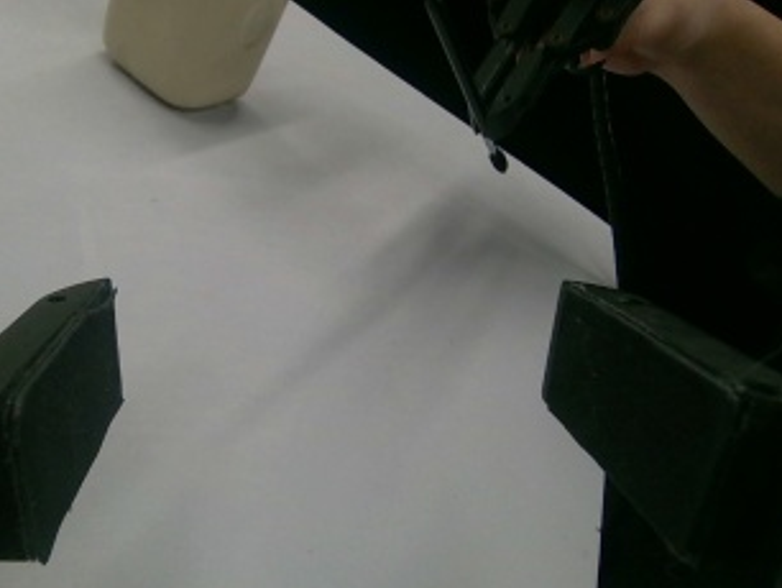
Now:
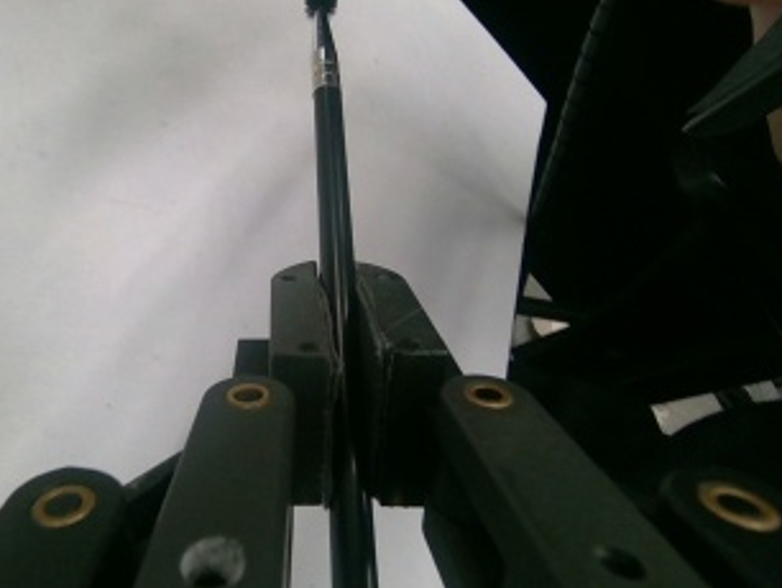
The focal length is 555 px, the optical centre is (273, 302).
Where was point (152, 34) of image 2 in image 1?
[320, 191]
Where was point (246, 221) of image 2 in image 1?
[387, 288]
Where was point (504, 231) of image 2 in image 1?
hidden
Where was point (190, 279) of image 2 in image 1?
[355, 314]
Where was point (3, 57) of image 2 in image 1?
[247, 200]
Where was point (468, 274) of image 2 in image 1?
hidden
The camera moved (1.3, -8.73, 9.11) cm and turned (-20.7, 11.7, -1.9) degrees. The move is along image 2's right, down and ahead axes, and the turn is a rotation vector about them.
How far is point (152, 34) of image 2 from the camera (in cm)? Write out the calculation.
In image 1: (320, 191)
Lens distortion: small
Corrected for the turn = (320, 191) rotated by (20.7, -11.7, 1.9) degrees = (211, -46)
Shift in y = -46 - 34 = -80 px
Pixels from centre = -46 - 302 = -348 px
Depth = (focal length * move down - pixels from centre * move ahead) / shift = (555 * (-8.73) - (-348) * 9.11) / (-80) = (-4845.15 - (-3170.28)) / (-80) = -1674.87 / (-80) = 20.9 cm
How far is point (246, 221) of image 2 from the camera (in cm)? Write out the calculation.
In image 1: (387, 288)
Lens distortion: small
Corrected for the turn = (387, 288) rotated by (20.7, -11.7, 1.9) degrees = (279, 80)
Shift in y = 80 - 221 = -141 px
Pixels from centre = 80 - 302 = -222 px
Depth = (focal length * move down - pixels from centre * move ahead) / shift = (555 * (-8.73) - (-222) * 9.11) / (-141) = (-4845.15 - (-2022.42)) / (-141) = -2822.73 / (-141) = 20.0 cm
